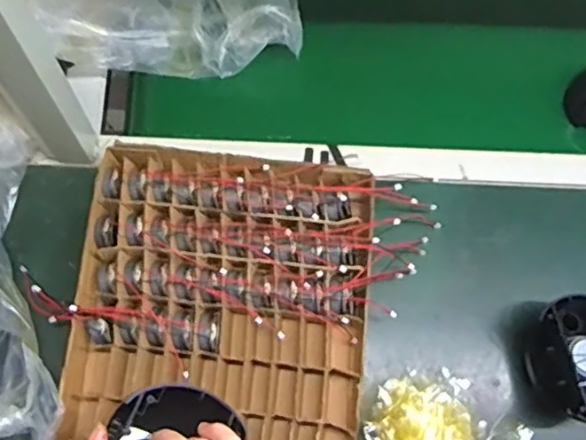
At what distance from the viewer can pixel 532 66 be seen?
857mm

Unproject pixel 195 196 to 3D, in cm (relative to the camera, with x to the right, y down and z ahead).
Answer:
(-11.3, -2.6, 69.0)

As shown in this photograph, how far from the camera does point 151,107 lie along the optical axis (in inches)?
33.05

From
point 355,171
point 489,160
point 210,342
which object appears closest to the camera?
point 210,342

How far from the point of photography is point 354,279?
2.203ft

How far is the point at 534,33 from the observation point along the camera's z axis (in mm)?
869

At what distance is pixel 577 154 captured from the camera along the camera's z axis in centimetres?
80.3

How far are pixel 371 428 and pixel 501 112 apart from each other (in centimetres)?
46.1

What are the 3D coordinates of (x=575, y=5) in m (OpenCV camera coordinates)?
(0.372, -0.282, 0.879)

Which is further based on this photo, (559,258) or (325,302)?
(559,258)

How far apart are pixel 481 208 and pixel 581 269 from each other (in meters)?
0.138

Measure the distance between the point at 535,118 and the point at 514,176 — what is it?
110 mm

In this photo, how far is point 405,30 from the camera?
33.61 inches

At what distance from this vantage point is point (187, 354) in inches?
25.16

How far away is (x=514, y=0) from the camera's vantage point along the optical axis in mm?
882

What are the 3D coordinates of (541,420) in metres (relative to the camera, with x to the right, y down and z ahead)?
(0.268, 0.220, 0.677)

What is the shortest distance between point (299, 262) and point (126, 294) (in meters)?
0.194

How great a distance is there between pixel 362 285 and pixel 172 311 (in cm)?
21.0

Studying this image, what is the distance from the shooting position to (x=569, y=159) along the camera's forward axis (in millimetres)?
797

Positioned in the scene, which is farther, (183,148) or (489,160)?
(489,160)

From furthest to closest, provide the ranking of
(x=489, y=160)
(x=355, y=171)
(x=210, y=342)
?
(x=489, y=160)
(x=355, y=171)
(x=210, y=342)

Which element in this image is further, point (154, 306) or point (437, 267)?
point (437, 267)

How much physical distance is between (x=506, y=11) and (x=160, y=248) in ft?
1.867
